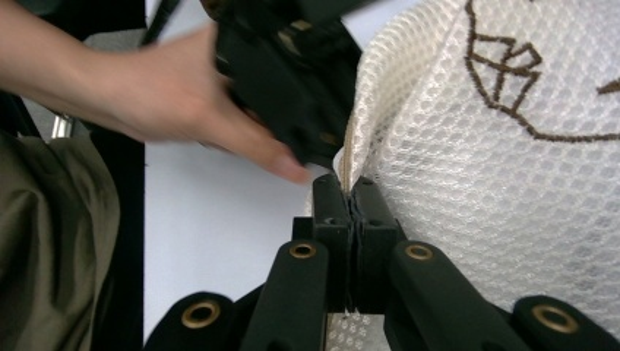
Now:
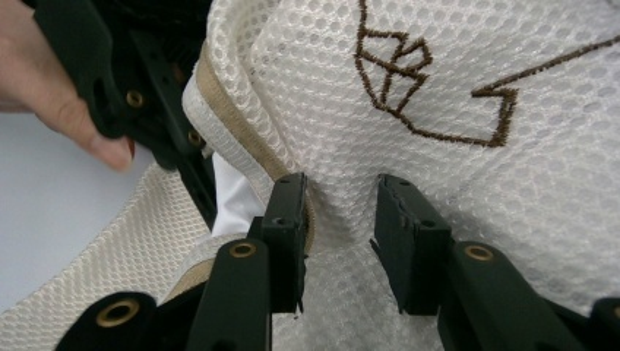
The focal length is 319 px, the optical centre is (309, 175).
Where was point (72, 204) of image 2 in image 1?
[220, 218]
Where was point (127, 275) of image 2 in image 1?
hidden
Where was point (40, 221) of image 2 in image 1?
[194, 232]
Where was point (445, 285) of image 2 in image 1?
on the gripper
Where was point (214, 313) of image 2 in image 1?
on the gripper
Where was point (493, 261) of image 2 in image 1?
on the gripper
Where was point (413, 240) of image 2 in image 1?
on the gripper
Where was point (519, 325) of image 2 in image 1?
on the gripper
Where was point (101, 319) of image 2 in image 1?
on the gripper
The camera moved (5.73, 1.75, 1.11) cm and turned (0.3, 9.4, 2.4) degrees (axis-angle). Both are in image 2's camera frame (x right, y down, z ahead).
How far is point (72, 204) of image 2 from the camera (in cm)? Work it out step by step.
In image 1: (220, 218)
Lens distortion: small
Without the rotation = (220, 218) rotated by (-0.3, -9.4, -2.4) degrees = (162, 228)
Disparity in x = 162 - 72 = 90 px
Pixels from centre = 162 - 309 = -147 px
Depth = (focal length * move right - pixels from centre * move ahead) / disparity = (319 * 5.73 - (-147) * 1.11) / 90 = (1827.87 - (-163.17)) / 90 = 1991.04 / 90 = 22.1 cm
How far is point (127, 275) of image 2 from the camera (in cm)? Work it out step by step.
In image 1: hidden, so can't triangulate
Estimated depth ~ 19.6 cm
